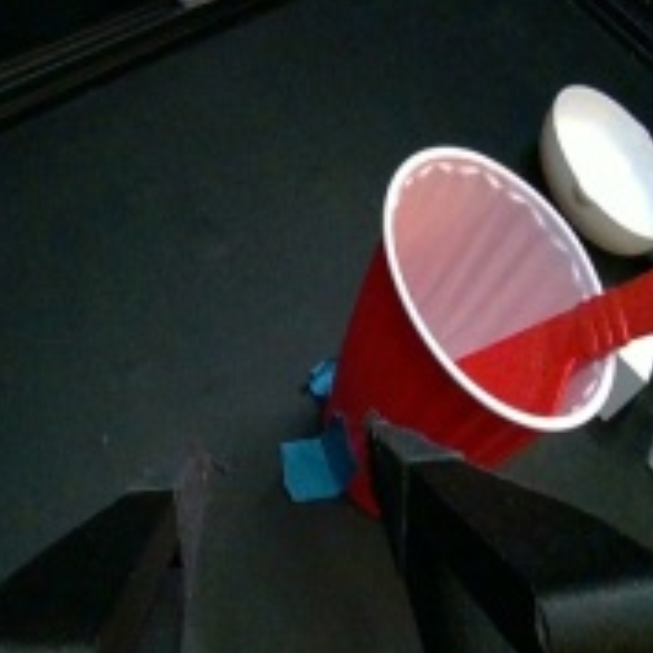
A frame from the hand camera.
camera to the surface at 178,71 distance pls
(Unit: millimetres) 402 millimetres.
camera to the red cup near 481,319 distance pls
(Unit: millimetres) 287 millimetres.
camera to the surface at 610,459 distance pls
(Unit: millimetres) 362 millimetres.
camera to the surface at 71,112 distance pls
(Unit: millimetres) 354 millimetres.
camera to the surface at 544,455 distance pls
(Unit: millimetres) 346 millimetres.
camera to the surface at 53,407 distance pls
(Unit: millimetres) 264 millimetres.
